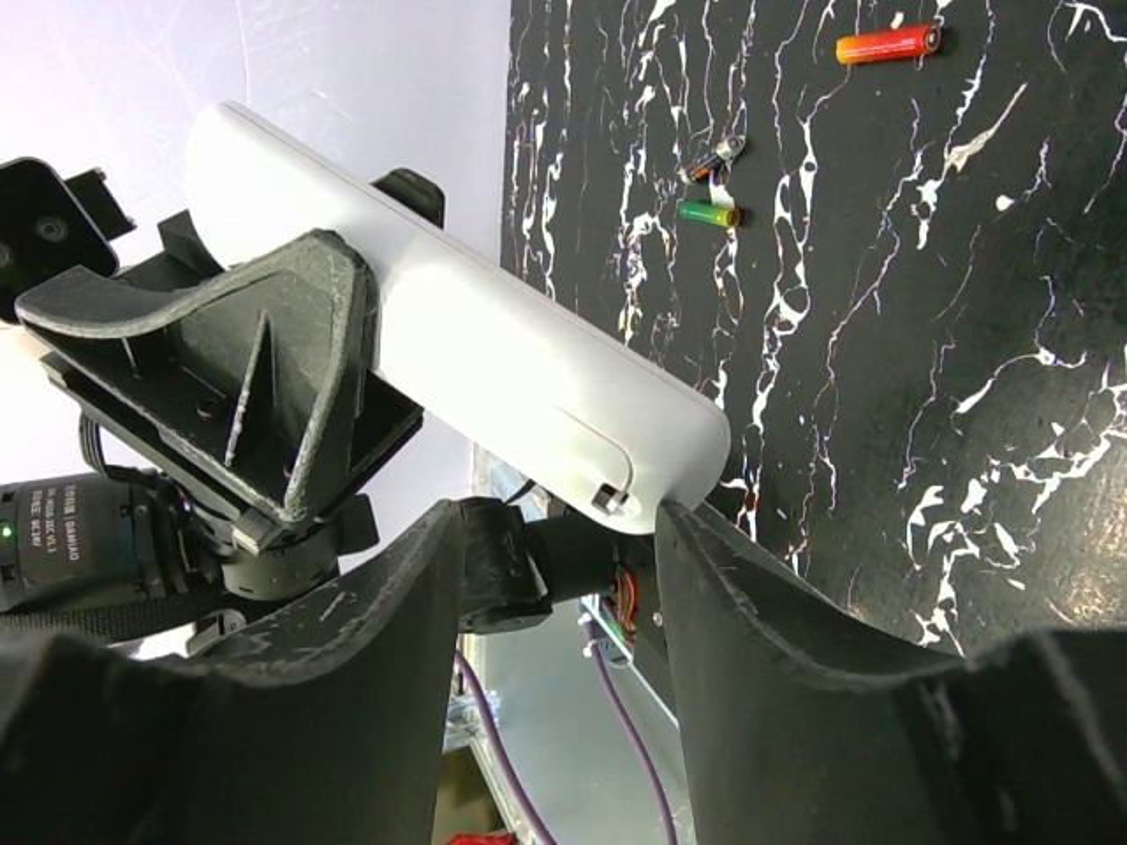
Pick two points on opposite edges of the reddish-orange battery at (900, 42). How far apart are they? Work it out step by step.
True size: about 4.3 cm
Opposite edges: (836, 50), (941, 38)
Apparent size = sqrt((941 - 836)^2 + (50 - 38)^2) = 106 px
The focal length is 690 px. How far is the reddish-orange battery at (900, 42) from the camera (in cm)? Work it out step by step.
Depth = focal length * true size / apparent size = 690 * 4.3 / 106 = 28.0 cm
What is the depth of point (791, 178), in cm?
33.4
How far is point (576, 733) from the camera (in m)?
0.639
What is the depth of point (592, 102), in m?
0.488
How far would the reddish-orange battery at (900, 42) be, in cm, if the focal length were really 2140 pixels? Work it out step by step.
Depth = focal length * true size / apparent size = 2140 * 4.3 / 106 = 86.8 cm
